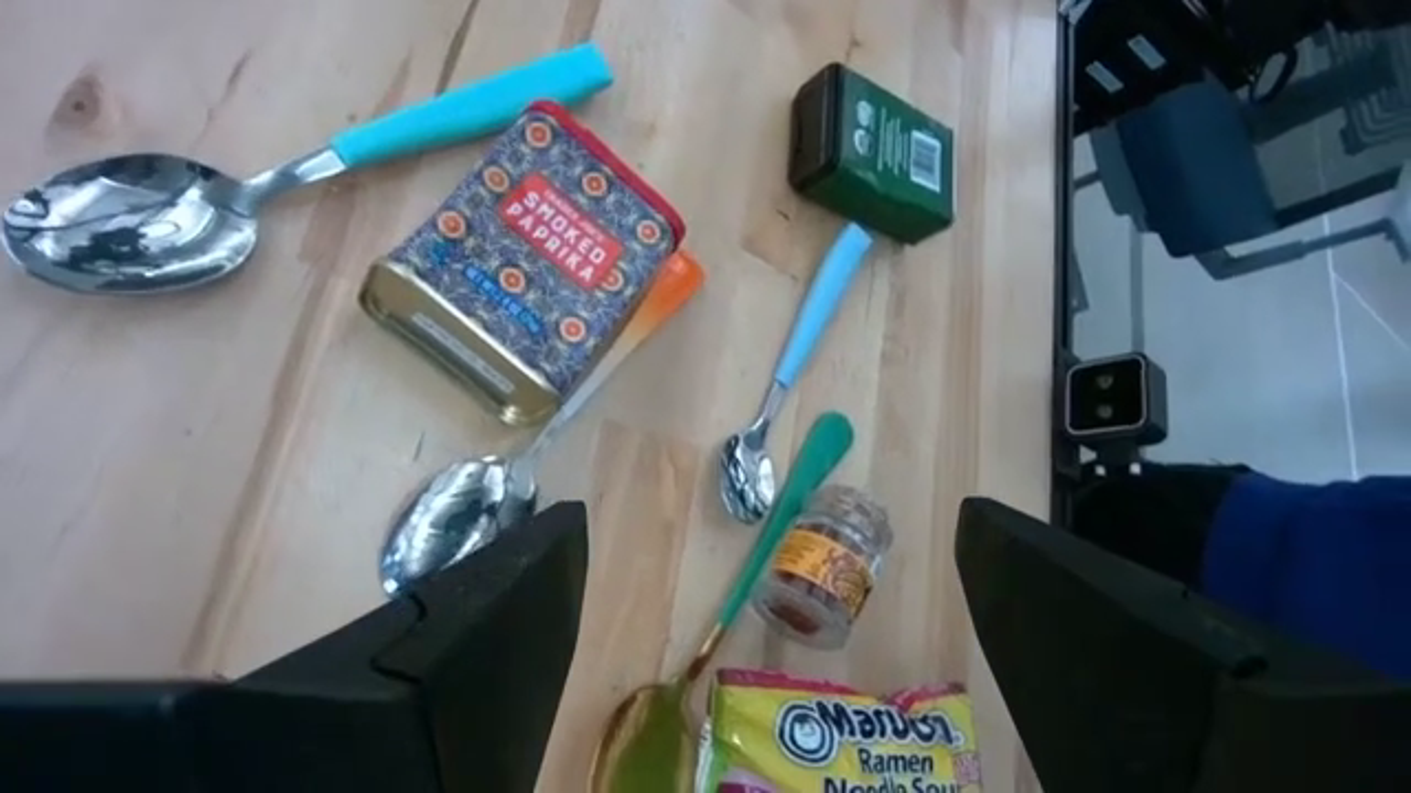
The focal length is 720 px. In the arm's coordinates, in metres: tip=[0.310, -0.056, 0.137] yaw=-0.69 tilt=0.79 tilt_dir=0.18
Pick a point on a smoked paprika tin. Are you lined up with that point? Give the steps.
Smoked paprika tin: at (525, 252)
Spot straight below the gripper: (493, 548)
Offset right in the picture ≈ -0.009 m (as if seen from straight overhead; perspective puts the point's pixel right of the landing spot)
Offset up in the picture ≈ 0.086 m
Picture right, in the arm's axes = (cos(yaw), sin(yaw)) = (cos(-0.69), sin(-0.69)) = (0.771, -0.637)
Picture up, in the arm's axes = (-sin(yaw), cos(yaw)) = (0.637, 0.771)
Move = offset right × picture right + offset up × picture up = -0.009 × (0.771, -0.637) + 0.086 × (0.637, 0.771) = (0.048, 0.072) m
Goal = tip + move = (0.310, -0.056) + (0.048, 0.072) = (0.358, 0.016) m
Distance to move = √(0.048² + 0.072²) = 0.087 m
Lined up (within 0.02 m)? 0.087 ≥ 0.02, so no
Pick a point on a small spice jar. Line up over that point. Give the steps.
Small spice jar: at (821, 560)
Spot straight below the gripper: (493, 548)
Offset right in the picture ≈ 0.109 m
Offset up in the picture ≈ -0.003 m
Picture right, in the arm's axes = (cos(yaw), sin(yaw)) = (cos(-0.69), sin(-0.69)) = (0.771, -0.637)
Picture up, in the arm's axes = (-sin(yaw), cos(yaw)) = (0.637, 0.771)
Move = offset right × picture right + offset up × picture up = 0.109 × (0.771, -0.637) + (-0.003) × (0.637, 0.771) = (0.082, -0.072) m
Goal = tip + move = (0.310, -0.056) + (0.082, -0.072) = (0.392, -0.128) m
Distance to move = √(0.082² + (-0.072)²) = 0.109 m
Lined up to begin with (within 0.02 m)? 0.109 ≥ 0.02, so no
